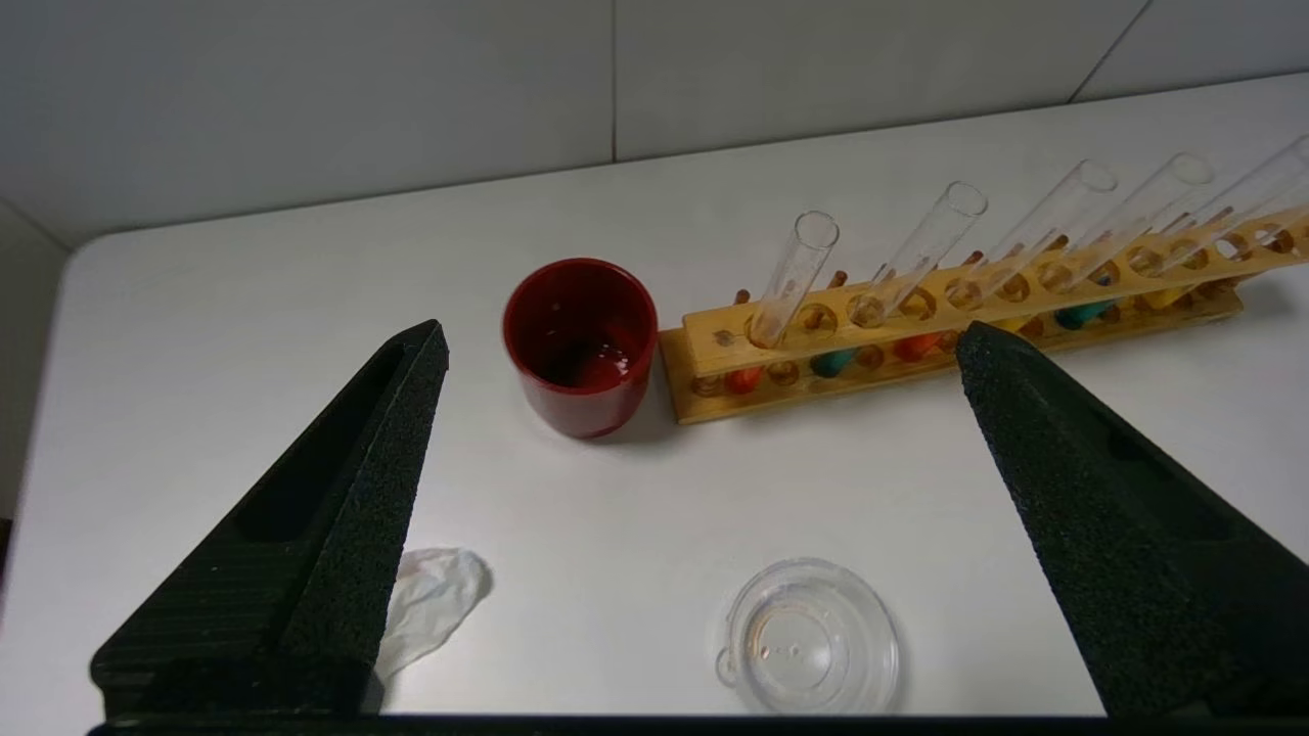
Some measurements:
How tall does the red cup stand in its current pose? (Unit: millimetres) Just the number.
93

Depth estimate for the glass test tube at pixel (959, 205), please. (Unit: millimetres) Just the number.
278

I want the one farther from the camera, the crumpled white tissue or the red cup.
red cup

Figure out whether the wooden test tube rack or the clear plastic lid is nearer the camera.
clear plastic lid

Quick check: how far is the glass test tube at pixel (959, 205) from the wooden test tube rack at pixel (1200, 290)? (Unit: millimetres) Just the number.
323

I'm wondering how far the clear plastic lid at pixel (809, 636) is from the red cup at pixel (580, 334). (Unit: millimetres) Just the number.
229

